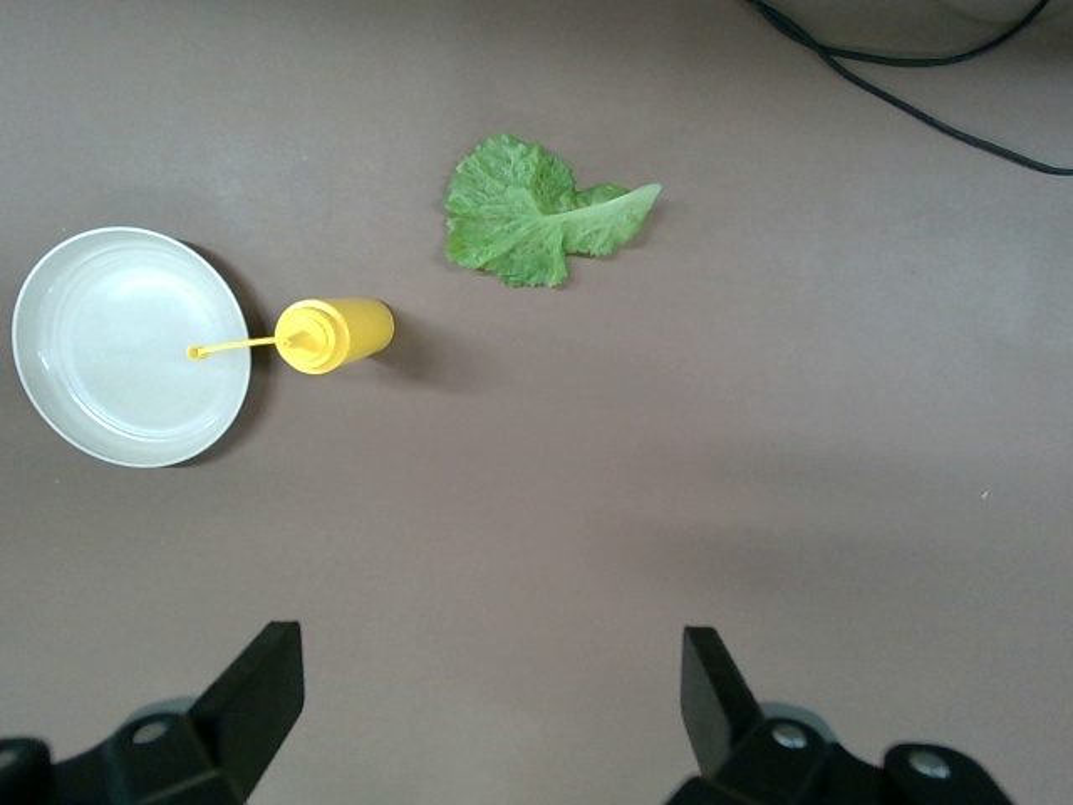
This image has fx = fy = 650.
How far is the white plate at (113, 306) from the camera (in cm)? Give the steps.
Real size ≈ 19.8 cm
Edge pixels: (130, 228), (130, 465)
Apparent size = 465 - 228 = 237 px
Depth = focal length · real size / apparent size = 650 · 19.8 / 237 = 54.3 cm
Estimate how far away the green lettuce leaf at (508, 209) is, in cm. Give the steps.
Real size ≈ 14.2 cm
Edge pixels: (450, 190), (617, 246)
Apparent size = √((617 - 450)² + (246 - 190)²) = 176 px
Depth = focal length · real size / apparent size = 650 · 14.2 / 176 = 52.4 cm
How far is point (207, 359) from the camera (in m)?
0.55
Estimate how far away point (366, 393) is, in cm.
56.1
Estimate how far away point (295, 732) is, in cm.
61.8
